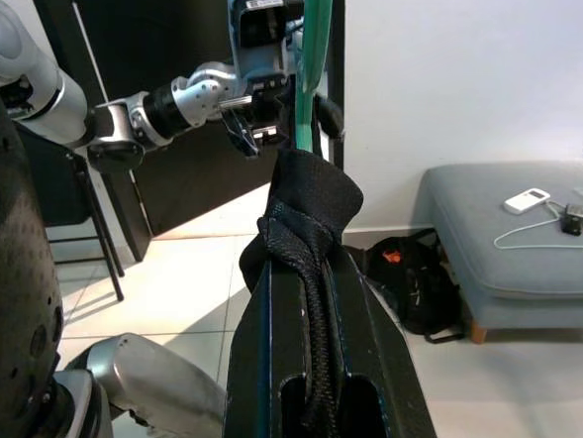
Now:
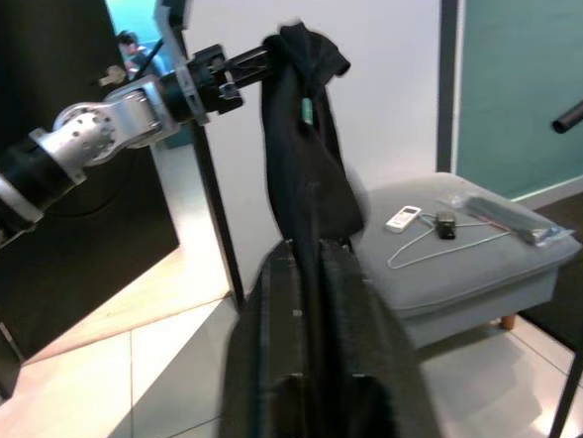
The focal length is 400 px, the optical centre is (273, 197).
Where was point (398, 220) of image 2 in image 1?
[519, 201]
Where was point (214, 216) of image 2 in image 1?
[333, 153]
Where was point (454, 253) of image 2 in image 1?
[573, 250]
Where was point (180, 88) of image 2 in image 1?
moved
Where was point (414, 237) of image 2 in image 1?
[532, 222]
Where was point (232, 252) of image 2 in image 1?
hidden
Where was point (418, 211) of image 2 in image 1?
[545, 197]
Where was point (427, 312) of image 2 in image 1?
[521, 298]
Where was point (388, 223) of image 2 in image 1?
[507, 201]
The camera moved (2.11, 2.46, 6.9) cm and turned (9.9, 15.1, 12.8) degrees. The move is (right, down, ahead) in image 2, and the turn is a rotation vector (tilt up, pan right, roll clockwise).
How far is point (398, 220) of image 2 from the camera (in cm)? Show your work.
In image 1: (519, 201)
Lens distortion: small
Without the rotation = (519, 201) rotated by (-9.9, -15.1, -12.8) degrees = (396, 228)
Disparity in y = 228 - 220 = 8 px, too small to triangulate
Depth: about 97.6 cm
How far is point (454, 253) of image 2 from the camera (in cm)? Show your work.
In image 1: (573, 250)
Lens distortion: small
Without the rotation = (573, 250) rotated by (-9.9, -15.1, -12.8) degrees = (448, 260)
Disparity in y = 260 - 253 = 7 px, too small to triangulate
Depth: about 87.9 cm
